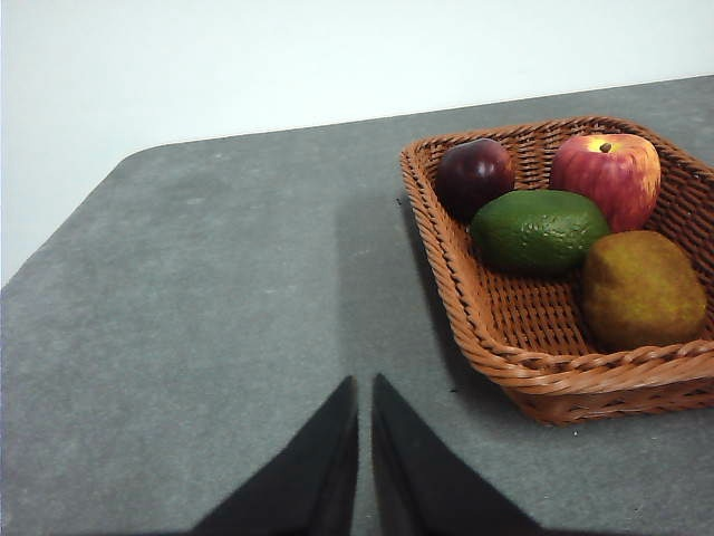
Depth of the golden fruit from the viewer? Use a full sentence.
Measured from the camera, the golden fruit is 25.9 cm away.

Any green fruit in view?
Yes

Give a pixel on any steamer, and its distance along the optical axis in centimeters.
I can't see the steamer here.

